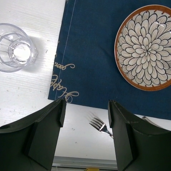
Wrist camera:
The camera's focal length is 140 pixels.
| the white table at pixel column 13, row 96 depth | 0.349 m |
| d(the fork at pixel column 100, row 126, the placemat at pixel column 91, row 53) | 0.202 m |
| Euclidean the spot at pixel column 54, row 8–the plate at pixel column 152, row 46 | 0.265 m |
| the placemat at pixel column 91, row 53 depth value | 0.354 m |
| viewer distance to the spot at pixel column 135, row 122 | 0.084 m |
| the white table at pixel column 13, row 96 → the spot at pixel column 12, row 25 length | 0.174 m |
| camera depth of the plate at pixel column 152, row 46 | 0.365 m |
| depth of the fork at pixel column 100, row 126 | 0.390 m |
